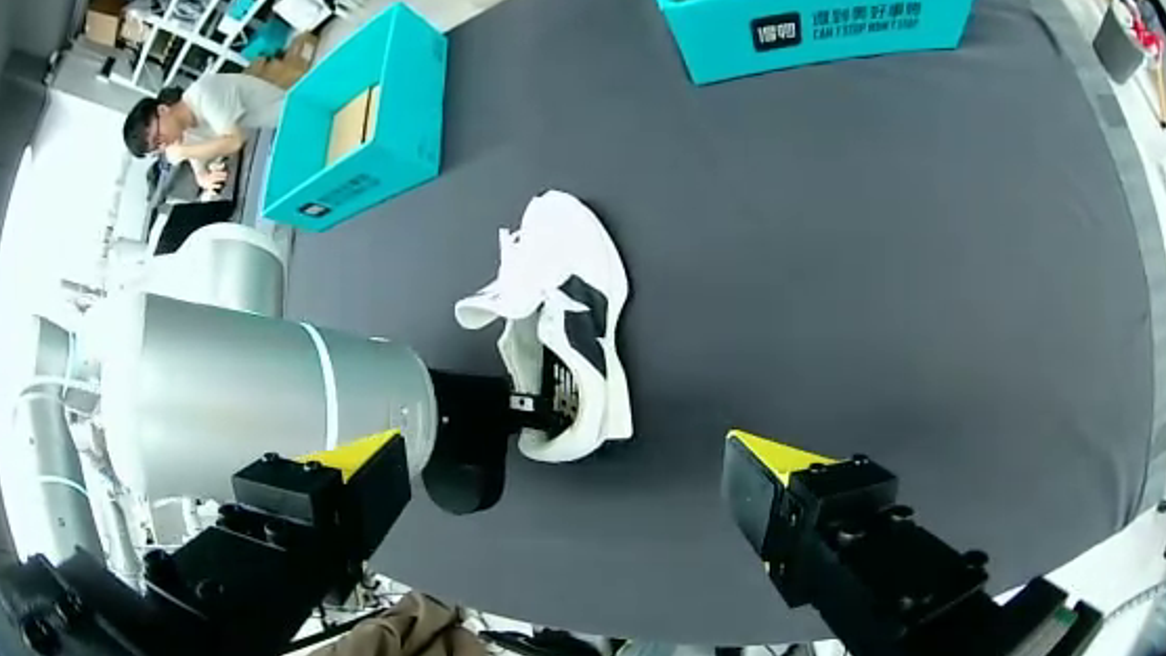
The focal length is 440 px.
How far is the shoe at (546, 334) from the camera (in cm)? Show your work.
True size ≈ 14.3 cm
Endpoints: (501, 357), (625, 296)
Apparent size = √((625 - 501)² + (357 - 296)²) = 138 px
Distance from the camera = focal length · true size / apparent size = 440 · 14.3 / 138 = 45.6 cm
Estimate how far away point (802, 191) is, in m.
0.407
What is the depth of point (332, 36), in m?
2.765
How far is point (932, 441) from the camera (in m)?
0.301
